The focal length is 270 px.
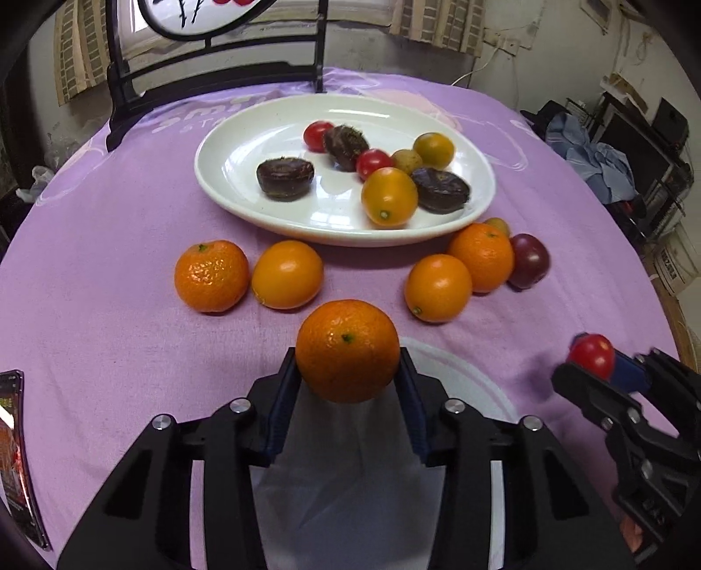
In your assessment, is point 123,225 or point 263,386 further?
point 123,225

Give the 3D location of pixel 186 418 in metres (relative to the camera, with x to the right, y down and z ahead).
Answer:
(-0.080, 0.065, 0.107)

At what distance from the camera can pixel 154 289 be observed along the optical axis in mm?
142

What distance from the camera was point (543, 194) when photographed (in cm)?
24.5

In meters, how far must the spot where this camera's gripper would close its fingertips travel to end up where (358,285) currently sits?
0.047

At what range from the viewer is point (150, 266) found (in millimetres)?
150

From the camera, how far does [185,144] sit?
23.6cm

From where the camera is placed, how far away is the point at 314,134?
21.3 cm

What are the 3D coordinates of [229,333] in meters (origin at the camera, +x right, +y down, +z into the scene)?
(-0.063, 0.024, 0.135)

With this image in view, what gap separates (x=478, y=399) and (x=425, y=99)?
1.385ft

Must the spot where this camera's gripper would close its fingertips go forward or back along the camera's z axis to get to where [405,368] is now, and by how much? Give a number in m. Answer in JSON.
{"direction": "back", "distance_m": 0.028}

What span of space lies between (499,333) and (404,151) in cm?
15.8

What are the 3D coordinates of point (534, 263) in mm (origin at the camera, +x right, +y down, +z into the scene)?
(129, -17, 151)

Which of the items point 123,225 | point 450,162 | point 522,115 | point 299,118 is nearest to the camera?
point 123,225

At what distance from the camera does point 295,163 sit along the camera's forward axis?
0.175 m

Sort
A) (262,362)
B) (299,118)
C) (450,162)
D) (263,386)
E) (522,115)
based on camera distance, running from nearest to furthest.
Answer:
(263,386) → (262,362) → (450,162) → (299,118) → (522,115)

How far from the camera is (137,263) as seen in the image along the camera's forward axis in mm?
150

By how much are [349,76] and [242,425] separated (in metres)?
0.547

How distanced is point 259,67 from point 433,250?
38.6cm

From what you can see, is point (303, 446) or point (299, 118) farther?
point (299, 118)

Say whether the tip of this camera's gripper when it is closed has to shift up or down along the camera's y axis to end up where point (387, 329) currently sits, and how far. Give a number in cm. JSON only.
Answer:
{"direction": "up", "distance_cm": 1.9}

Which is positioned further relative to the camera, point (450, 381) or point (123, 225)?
point (123, 225)

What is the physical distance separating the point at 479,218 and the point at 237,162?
0.218 m

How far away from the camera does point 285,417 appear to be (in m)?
0.084

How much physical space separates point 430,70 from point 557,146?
584 millimetres

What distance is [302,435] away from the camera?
11.2 centimetres

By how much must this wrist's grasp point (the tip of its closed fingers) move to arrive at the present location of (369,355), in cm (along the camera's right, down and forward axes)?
(0.9, -0.9, -3.1)
